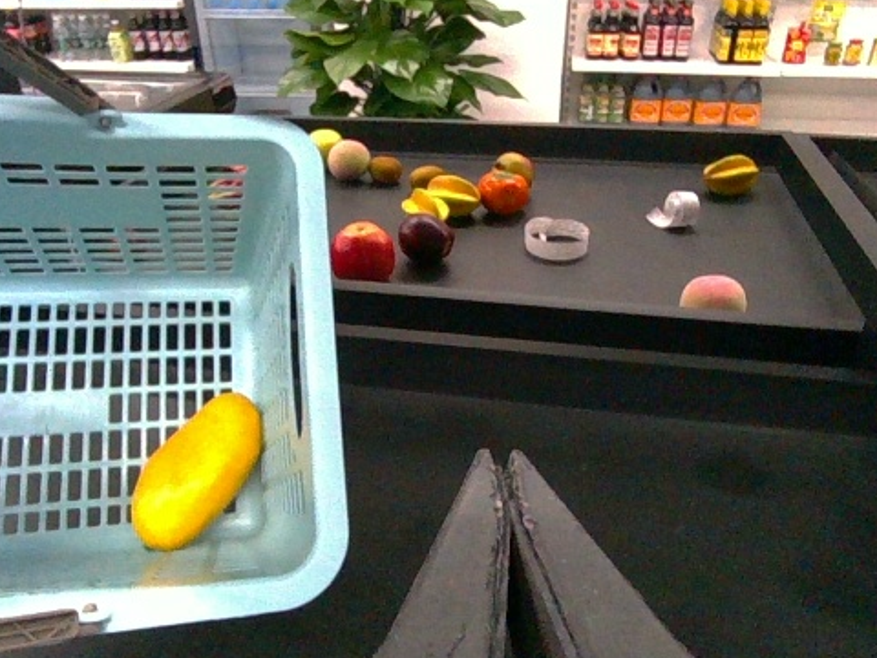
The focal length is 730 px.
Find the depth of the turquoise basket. ~0.590 m
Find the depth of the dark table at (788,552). ~0.631 m
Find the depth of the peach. ~0.921 m
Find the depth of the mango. ~0.505 m
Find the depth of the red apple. ~0.998 m
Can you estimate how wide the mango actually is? ~0.066 m
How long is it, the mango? ~0.117 m
